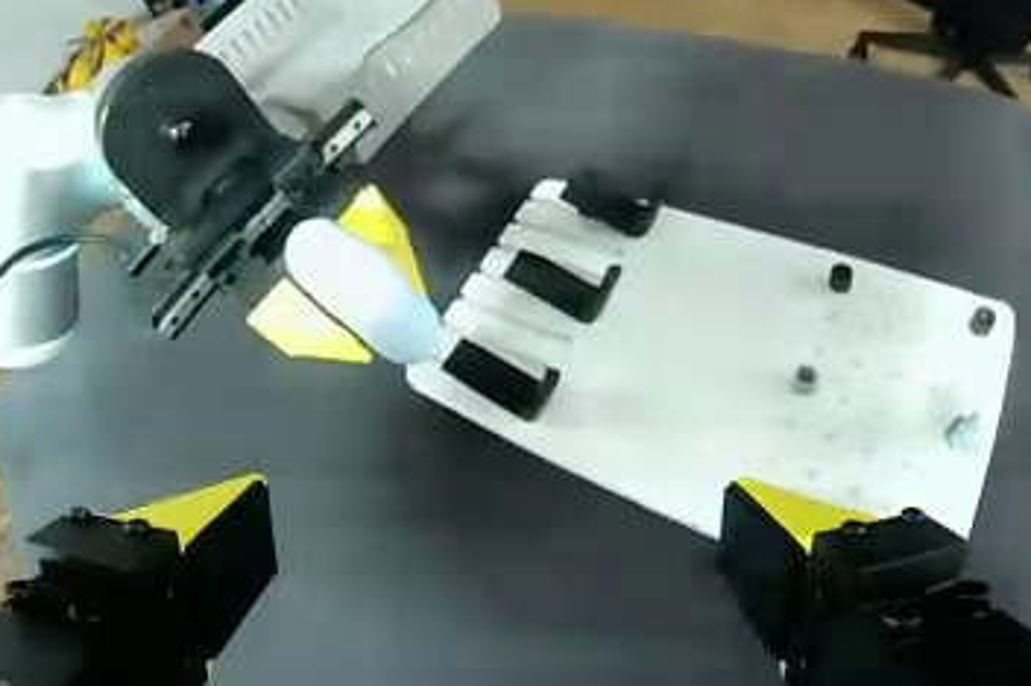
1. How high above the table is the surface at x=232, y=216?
0.146 meters
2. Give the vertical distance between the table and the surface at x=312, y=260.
0.165 meters
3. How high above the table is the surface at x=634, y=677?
0.000 meters
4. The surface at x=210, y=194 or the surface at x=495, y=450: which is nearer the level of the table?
the surface at x=495, y=450
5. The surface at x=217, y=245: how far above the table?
0.144 meters
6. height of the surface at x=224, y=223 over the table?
0.146 meters
